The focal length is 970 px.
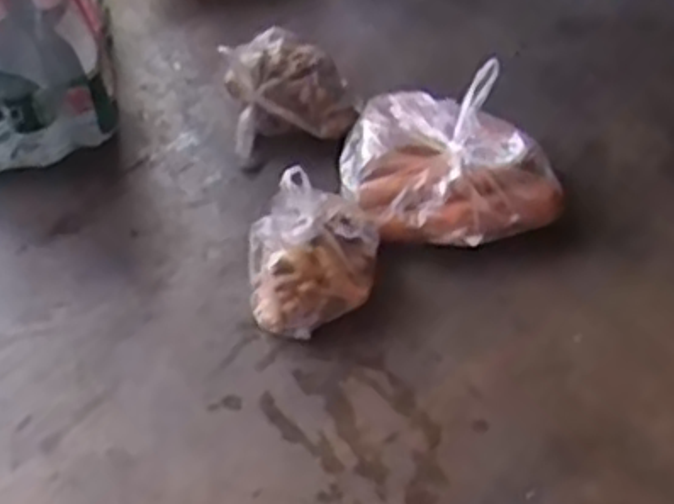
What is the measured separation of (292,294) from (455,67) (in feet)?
1.693

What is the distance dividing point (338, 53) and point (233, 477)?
0.703 metres

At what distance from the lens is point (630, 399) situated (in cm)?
104.5

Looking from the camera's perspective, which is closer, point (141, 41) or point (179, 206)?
point (179, 206)

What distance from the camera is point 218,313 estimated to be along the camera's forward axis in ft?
3.606

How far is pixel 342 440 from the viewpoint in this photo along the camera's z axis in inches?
40.14

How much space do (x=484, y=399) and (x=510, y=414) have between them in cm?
3.0

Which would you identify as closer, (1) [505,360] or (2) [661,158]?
(1) [505,360]

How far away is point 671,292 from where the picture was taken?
1.118m

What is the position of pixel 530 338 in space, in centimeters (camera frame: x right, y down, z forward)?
(21.1, 9.4, 107.9)

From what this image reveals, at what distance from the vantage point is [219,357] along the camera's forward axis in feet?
3.492

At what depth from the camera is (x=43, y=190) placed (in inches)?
49.41

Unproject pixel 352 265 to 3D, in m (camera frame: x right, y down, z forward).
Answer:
(0.017, 0.015, 1.097)

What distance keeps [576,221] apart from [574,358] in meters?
0.202

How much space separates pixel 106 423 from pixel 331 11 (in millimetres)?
746

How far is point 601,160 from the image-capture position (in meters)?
1.253

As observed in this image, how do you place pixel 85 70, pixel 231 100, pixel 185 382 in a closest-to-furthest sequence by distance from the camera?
pixel 185 382 → pixel 85 70 → pixel 231 100

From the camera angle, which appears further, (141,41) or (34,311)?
(141,41)

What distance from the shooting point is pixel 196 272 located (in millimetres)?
1142

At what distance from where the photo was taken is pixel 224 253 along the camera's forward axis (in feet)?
3.837

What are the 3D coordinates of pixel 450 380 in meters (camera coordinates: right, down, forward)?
(0.121, 0.138, 1.052)

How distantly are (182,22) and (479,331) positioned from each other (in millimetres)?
710

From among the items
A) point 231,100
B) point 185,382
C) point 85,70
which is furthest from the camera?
point 231,100
